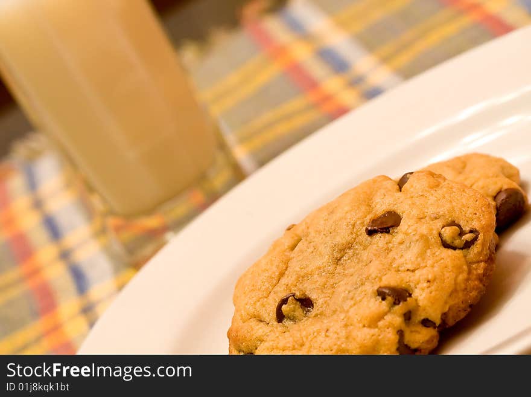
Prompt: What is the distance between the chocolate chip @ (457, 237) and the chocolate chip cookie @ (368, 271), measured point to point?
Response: approx. 2.4 cm

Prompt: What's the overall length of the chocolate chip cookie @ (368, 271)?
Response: approx. 7.4 cm

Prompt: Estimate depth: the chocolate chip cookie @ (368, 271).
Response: approx. 26.1 cm

